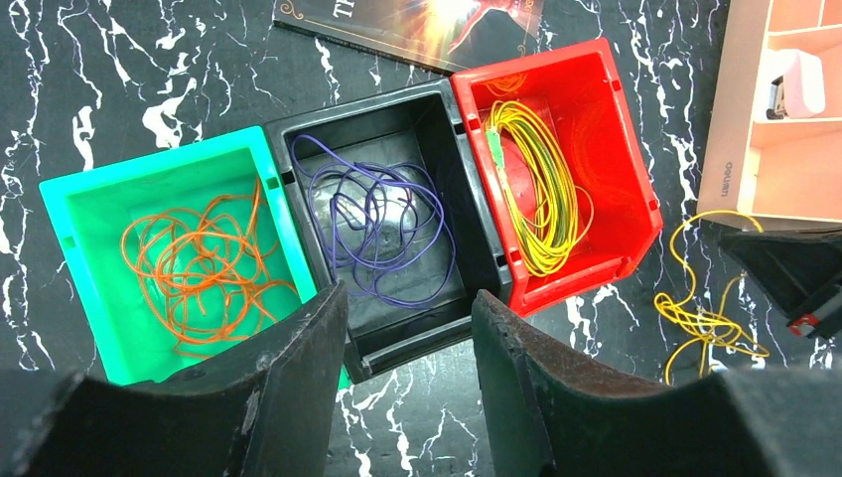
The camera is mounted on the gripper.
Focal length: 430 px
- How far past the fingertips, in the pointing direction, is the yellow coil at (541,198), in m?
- 0.180 m along the approach axis.
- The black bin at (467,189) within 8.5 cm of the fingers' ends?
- no
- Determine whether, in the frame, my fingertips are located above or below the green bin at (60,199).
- In the frame, the fingertips are below the green bin at (60,199).
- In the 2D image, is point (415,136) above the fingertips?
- Yes.
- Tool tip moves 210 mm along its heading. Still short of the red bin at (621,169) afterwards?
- no
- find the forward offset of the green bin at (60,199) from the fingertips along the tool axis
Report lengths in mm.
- 82 mm along the approach axis.
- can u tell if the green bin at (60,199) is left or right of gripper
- Left, judging by the image.
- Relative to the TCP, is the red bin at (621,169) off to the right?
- yes
